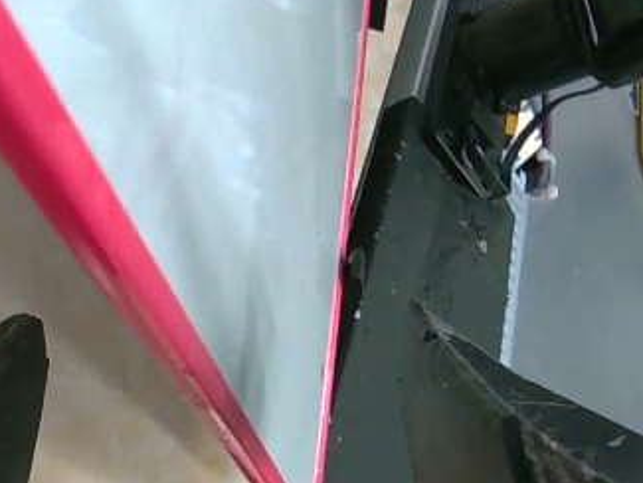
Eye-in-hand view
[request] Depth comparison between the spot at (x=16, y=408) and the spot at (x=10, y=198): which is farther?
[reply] The spot at (x=10, y=198).
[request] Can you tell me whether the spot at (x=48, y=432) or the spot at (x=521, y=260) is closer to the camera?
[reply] The spot at (x=48, y=432).
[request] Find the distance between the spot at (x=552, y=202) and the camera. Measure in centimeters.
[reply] About 56.8 centimeters.
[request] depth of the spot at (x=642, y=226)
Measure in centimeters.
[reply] About 72.1 centimeters.
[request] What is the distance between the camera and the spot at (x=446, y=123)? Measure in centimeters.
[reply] About 44.8 centimeters.
